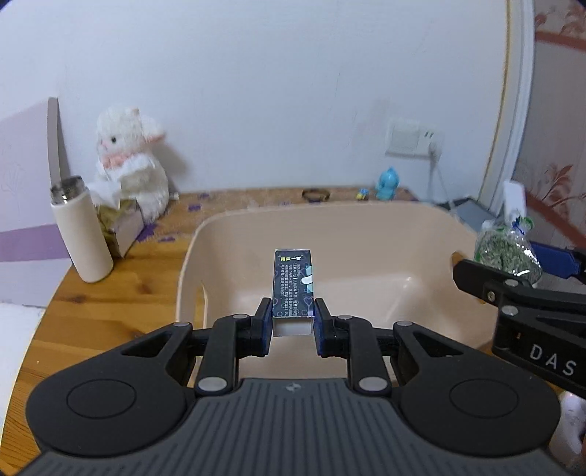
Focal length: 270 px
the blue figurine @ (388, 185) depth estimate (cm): 59
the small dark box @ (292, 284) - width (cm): 2
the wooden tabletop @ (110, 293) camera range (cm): 33
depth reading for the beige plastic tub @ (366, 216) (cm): 32
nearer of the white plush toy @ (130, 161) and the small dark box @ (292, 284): small dark box
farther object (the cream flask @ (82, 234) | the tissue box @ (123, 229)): tissue box
